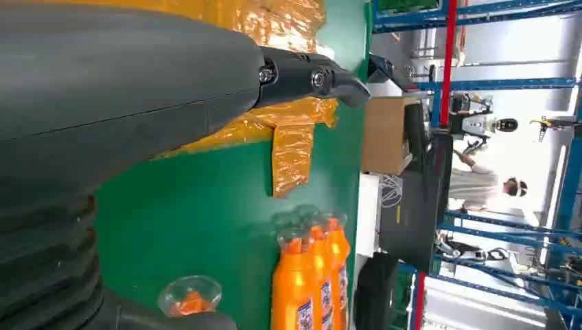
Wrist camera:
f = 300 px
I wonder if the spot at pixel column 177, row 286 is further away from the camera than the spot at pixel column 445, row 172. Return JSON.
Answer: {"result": false}
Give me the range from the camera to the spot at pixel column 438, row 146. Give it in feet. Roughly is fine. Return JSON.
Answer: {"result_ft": 4}
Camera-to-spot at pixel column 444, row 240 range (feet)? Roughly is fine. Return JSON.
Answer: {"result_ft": 12}
